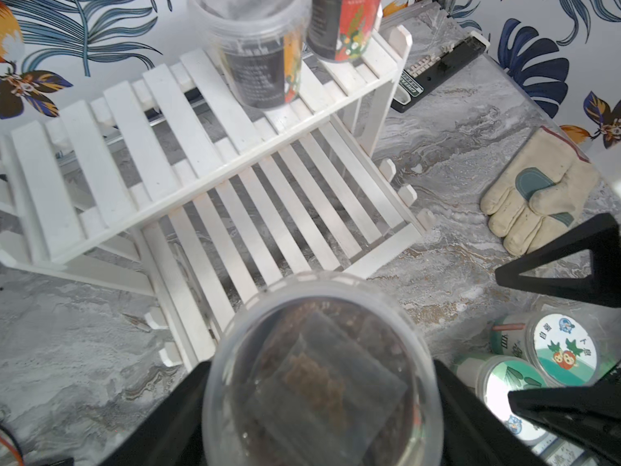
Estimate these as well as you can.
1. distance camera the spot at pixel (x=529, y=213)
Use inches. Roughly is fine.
around 18 inches
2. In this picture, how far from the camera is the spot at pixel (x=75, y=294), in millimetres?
around 440 millimetres
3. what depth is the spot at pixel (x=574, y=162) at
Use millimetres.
around 483 millimetres
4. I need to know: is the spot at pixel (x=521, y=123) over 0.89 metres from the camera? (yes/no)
no
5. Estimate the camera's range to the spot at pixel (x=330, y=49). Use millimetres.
around 203 millimetres
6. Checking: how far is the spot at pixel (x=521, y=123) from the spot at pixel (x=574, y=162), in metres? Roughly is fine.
around 0.11 metres
